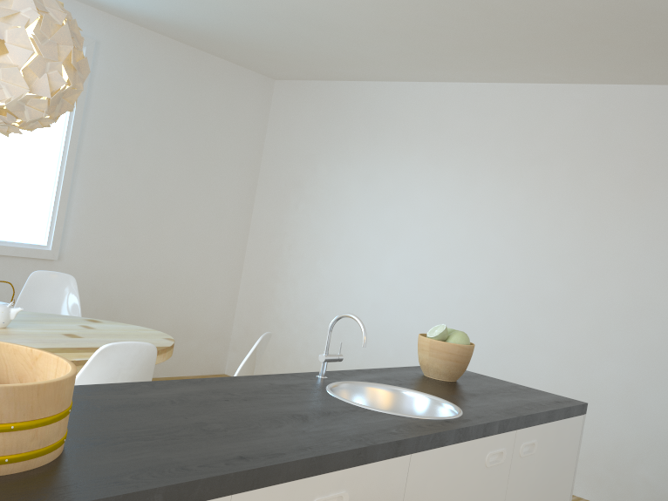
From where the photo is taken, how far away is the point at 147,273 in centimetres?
617

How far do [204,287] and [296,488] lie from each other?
5.26 meters

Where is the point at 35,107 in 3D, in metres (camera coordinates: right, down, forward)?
(-1.22, -0.58, 3.15)

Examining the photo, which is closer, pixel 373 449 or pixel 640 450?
pixel 373 449

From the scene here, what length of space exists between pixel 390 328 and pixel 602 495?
1912 millimetres

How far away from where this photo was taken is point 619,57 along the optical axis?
4.46 m

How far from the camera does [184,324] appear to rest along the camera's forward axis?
6.55m

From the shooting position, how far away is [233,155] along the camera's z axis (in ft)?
22.0

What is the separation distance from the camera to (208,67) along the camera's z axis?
6.34 meters

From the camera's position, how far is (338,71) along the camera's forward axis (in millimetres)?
6163

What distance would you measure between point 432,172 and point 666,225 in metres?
1.77

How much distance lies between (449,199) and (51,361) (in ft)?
15.1

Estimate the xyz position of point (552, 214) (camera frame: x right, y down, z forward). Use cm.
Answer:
(150, -25, 526)

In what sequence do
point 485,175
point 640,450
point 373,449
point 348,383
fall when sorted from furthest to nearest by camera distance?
point 485,175 → point 640,450 → point 348,383 → point 373,449

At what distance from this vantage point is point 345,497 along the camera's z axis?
165cm

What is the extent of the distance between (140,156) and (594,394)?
3.70 m

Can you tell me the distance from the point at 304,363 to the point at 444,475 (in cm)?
452

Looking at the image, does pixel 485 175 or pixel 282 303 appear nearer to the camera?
pixel 485 175

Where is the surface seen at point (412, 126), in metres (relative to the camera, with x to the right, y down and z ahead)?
(0.62, -0.97, 6.02)

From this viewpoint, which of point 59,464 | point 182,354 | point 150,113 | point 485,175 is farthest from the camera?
point 182,354

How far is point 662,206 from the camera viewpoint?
483 cm

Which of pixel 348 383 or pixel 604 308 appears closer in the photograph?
pixel 348 383

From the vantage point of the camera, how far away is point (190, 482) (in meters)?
1.29
